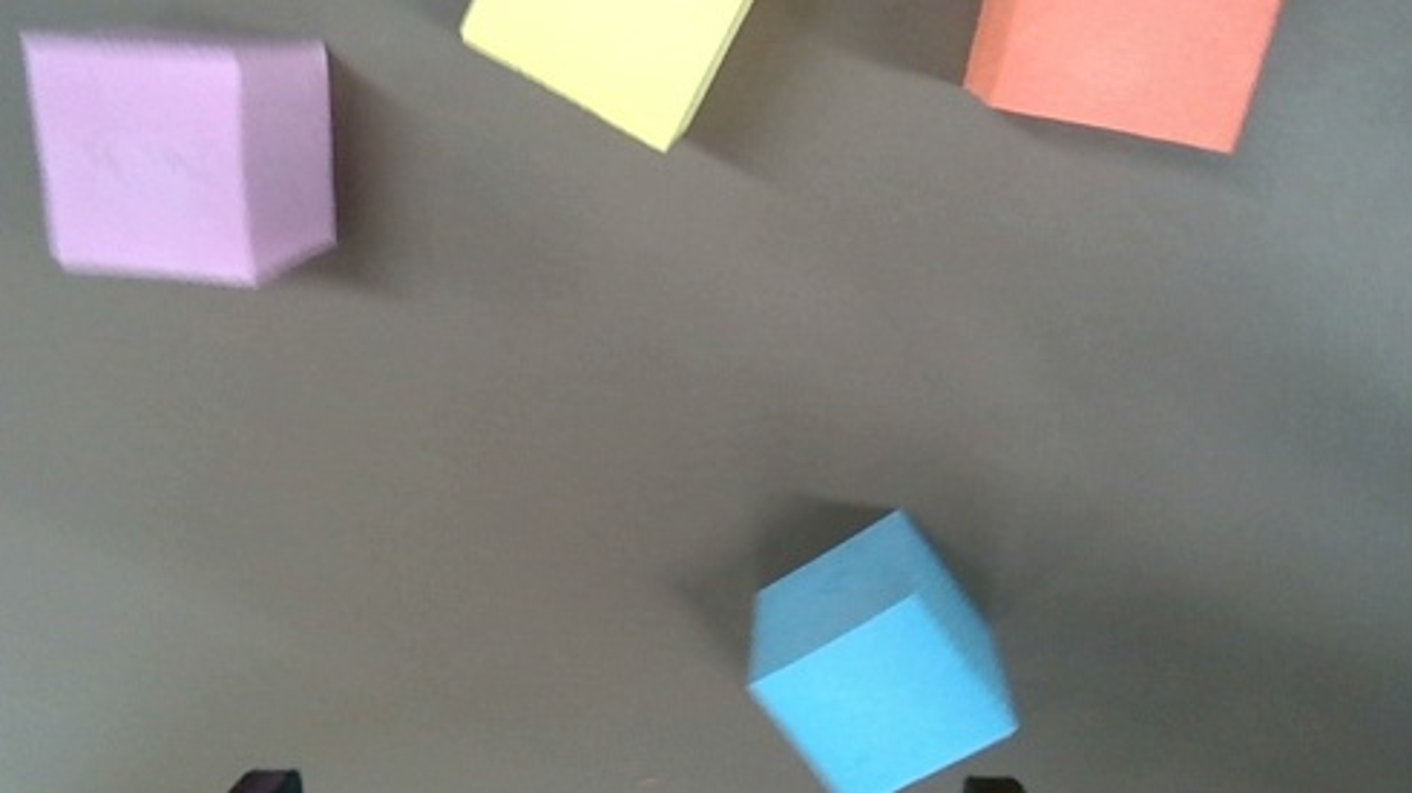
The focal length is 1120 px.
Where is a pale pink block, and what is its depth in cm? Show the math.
Location: (176, 156)
Edges: (38, 156), (334, 165)
Apparent size = sqrt((334 - 38)**2 + (165 - 156)**2) = 296 px
Real size ~ 8.3 cm
Distance = focal length * real size / apparent size = 1120 * 8.3 / 296 = 31.4 cm
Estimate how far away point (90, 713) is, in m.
0.455
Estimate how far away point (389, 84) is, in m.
0.352
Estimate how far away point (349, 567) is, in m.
0.418
